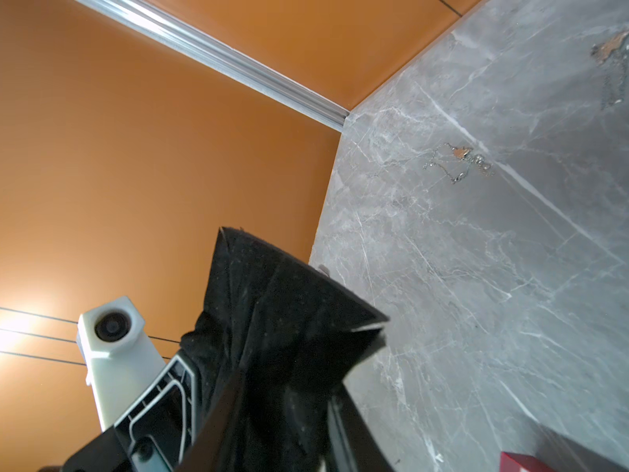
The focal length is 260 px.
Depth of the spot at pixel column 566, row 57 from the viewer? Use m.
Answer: 0.268 m
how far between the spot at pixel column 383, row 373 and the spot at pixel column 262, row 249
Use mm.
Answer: 317 mm
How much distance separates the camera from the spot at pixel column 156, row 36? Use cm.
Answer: 55.7 cm
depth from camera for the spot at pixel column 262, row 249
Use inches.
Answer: 3.7 in
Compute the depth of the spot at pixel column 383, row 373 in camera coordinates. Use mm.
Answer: 349 mm
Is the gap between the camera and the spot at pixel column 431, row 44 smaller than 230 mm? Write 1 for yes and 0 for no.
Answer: 0
